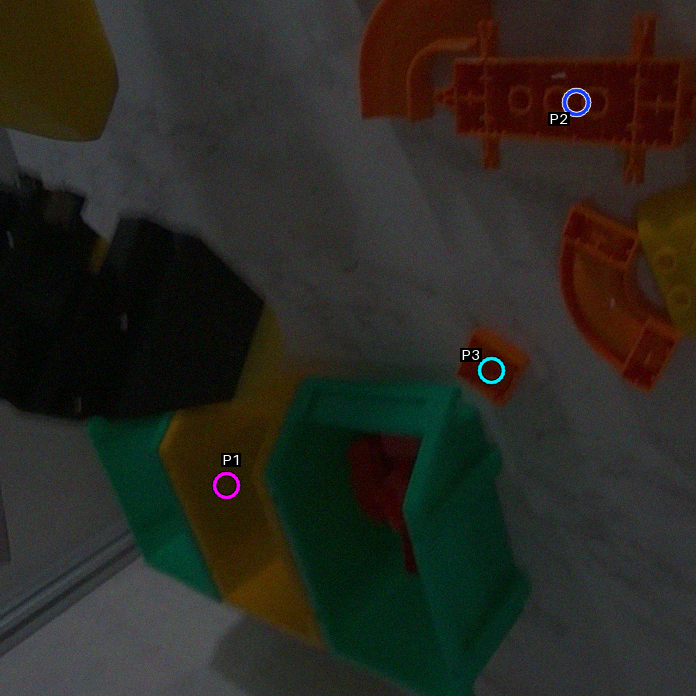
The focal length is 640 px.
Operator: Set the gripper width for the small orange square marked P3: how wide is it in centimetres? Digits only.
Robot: 3.2
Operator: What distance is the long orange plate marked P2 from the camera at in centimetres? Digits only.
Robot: 24.7
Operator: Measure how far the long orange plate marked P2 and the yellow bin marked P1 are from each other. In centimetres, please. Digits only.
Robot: 38.8
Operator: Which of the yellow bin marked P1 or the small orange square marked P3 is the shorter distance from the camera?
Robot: small orange square
